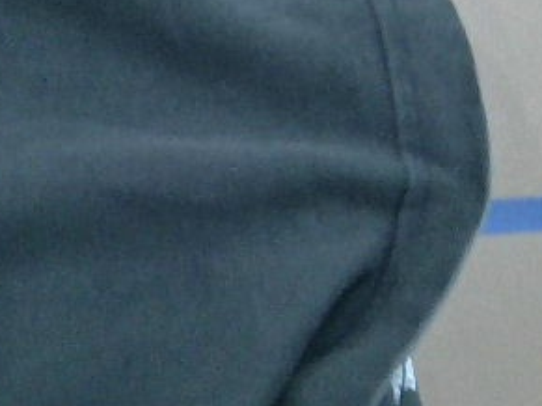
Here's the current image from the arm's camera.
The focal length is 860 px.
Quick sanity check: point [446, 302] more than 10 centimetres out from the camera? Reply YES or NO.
YES
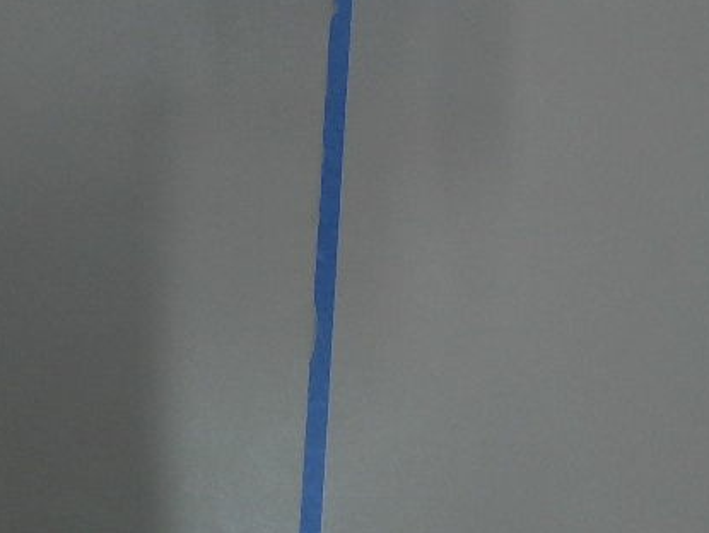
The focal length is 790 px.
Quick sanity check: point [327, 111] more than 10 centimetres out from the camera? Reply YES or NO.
YES
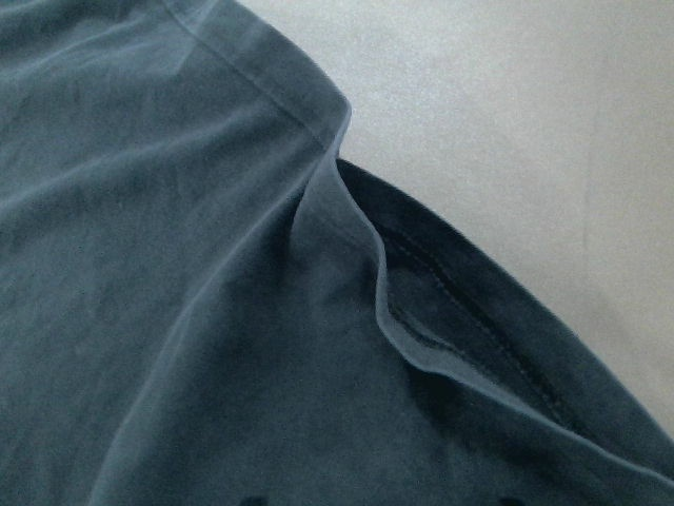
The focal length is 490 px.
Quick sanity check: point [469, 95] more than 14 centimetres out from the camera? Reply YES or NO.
YES
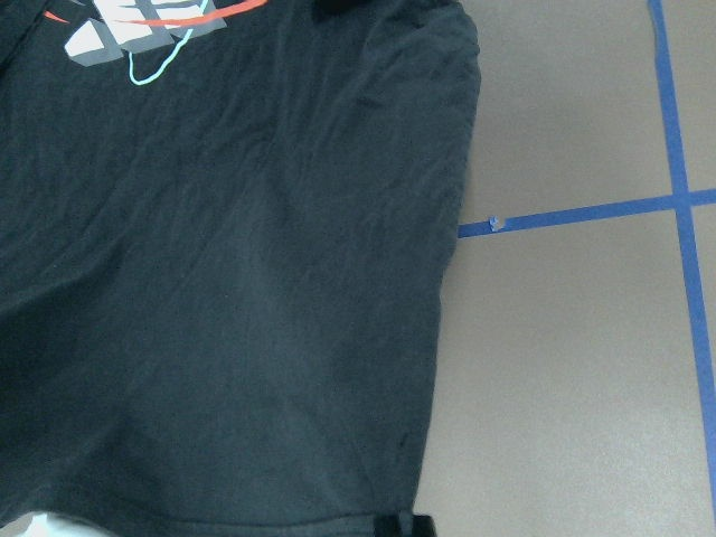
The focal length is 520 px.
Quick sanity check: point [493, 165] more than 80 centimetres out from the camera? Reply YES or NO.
NO
